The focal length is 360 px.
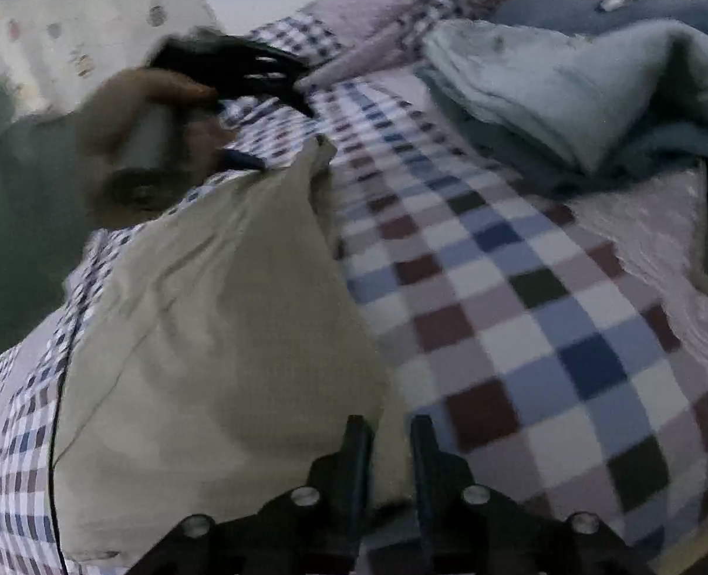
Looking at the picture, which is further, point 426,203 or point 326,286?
point 426,203

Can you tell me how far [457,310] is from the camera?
155 millimetres

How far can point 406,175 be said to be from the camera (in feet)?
1.012

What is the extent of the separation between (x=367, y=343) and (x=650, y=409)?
0.119 meters

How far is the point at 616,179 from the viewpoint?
0.180 m

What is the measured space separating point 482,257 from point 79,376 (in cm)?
32.6

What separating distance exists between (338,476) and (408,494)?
1.28 inches

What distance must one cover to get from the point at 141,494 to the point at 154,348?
10.4 centimetres

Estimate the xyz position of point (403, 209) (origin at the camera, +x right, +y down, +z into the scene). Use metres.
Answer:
(0.032, -0.053, 0.240)

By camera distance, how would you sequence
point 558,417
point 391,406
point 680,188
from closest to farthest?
point 558,417, point 391,406, point 680,188

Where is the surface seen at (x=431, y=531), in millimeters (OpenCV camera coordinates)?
(16, 54, 65)

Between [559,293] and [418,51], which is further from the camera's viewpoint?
[418,51]

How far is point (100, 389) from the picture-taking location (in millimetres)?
215

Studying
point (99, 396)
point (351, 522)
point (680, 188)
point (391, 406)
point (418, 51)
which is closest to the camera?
point (351, 522)

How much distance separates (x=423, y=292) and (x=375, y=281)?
0.100ft

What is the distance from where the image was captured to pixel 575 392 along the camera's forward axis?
106 mm

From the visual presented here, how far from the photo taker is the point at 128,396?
0.643ft

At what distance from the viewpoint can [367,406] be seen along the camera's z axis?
5.33 inches

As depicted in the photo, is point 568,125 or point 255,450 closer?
point 255,450

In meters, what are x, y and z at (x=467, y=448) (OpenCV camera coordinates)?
(0.038, 0.054, 0.109)

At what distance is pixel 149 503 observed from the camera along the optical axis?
13.5 cm

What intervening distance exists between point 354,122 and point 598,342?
1.523 feet

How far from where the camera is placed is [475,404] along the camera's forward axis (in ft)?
0.391
